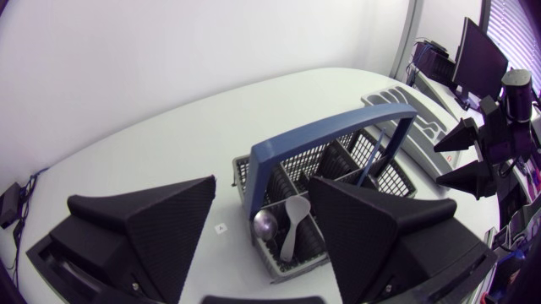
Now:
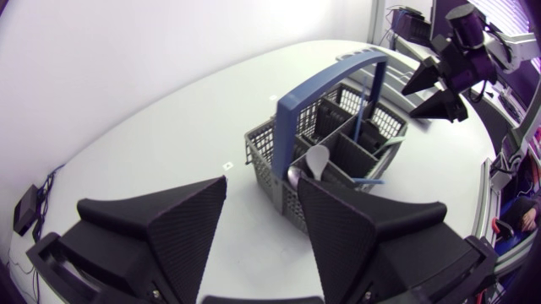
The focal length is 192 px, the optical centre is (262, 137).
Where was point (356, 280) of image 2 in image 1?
on the gripper
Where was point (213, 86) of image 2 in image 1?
[216, 112]
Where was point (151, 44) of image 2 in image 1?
[150, 52]
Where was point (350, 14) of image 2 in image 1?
[374, 42]
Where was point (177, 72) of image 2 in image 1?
[177, 87]
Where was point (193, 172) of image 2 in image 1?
hidden
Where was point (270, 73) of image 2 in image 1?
[284, 104]
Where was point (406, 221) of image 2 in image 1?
on the gripper
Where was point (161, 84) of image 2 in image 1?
[157, 99]
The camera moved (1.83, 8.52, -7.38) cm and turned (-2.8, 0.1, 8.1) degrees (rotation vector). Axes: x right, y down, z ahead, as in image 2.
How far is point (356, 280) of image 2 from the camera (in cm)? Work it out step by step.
Same point in image 1: it moves with the camera, so can't triangulate
Estimated depth ~ 4.4 cm
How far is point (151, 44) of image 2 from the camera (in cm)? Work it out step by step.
Same point in image 1: (150, 52)
Lens distortion: too large to triangulate
Estimated depth ~ 45.1 cm
